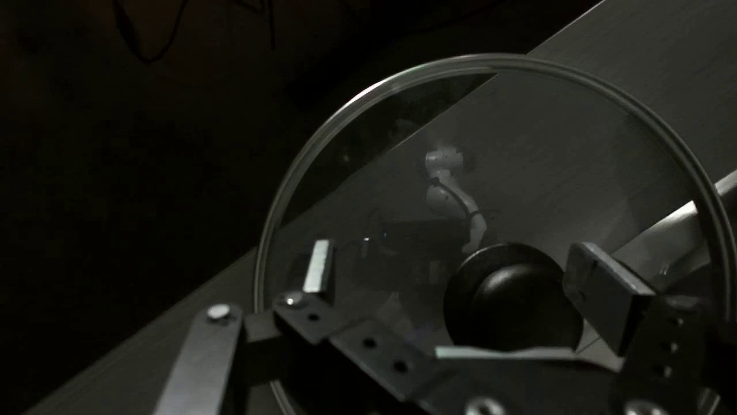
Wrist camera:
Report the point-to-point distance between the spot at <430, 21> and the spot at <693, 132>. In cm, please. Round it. 89 cm
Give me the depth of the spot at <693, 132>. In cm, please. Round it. 23 cm
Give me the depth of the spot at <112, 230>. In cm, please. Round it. 105 cm
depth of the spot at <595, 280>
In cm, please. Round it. 14 cm
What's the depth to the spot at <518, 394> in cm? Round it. 9 cm
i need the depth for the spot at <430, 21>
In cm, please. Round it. 102 cm
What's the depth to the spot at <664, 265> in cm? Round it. 23 cm
